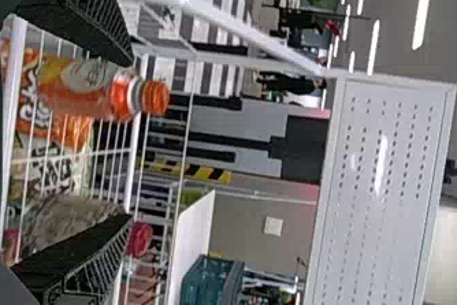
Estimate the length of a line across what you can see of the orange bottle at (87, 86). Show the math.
Physical size ≈ 13.3 cm
Edges: (39, 80), (168, 98)
Size in the image = sqrt((168 - 39)^2 + (98 - 80)^2) = 130 px
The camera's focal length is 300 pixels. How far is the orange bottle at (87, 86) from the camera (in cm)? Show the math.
Depth = focal length * physical size / size in the image = 300 * 13.3 / 130 = 30.7 cm
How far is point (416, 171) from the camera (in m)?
0.482
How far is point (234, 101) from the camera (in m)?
1.713
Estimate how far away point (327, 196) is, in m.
0.498
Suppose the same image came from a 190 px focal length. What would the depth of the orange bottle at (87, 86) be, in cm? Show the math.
Depth = focal length * physical size / size in the image = 190 * 13.3 / 130 = 19.4 cm
